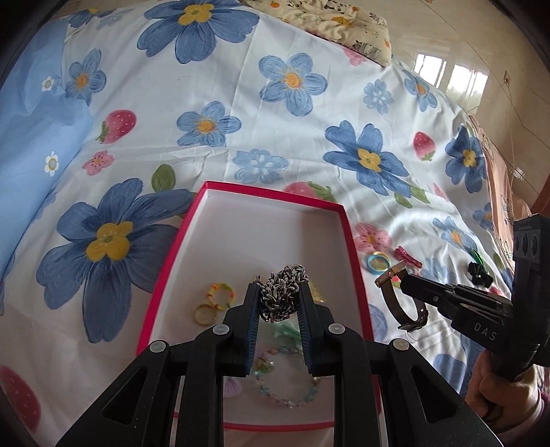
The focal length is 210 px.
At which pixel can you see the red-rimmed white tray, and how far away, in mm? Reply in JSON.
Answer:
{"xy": [272, 203], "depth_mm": 314}

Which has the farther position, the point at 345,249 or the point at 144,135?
the point at 144,135

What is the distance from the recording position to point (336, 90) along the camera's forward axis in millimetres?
445

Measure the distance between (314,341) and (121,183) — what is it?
404 mm

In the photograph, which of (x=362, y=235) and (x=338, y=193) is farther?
(x=338, y=193)

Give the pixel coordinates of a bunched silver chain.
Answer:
[281,292]

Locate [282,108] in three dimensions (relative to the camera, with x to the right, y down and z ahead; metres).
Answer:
(0.009, -0.300, 0.437)

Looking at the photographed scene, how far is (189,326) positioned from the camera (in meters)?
0.178

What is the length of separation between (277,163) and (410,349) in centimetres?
41.1

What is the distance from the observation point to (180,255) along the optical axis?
0.739 feet

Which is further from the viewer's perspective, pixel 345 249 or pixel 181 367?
pixel 345 249

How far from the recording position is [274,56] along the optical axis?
1.165 ft

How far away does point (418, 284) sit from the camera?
0.512 feet

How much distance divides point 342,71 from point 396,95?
204 millimetres

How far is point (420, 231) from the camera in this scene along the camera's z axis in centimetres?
36.6

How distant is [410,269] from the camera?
0.969 ft

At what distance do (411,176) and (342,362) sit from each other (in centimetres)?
64.6

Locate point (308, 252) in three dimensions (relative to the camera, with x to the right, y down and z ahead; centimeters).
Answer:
(3.9, 2.1, 27.3)

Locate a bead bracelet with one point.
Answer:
[285, 382]

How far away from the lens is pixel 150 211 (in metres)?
0.272

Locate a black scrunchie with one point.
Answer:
(477,271)
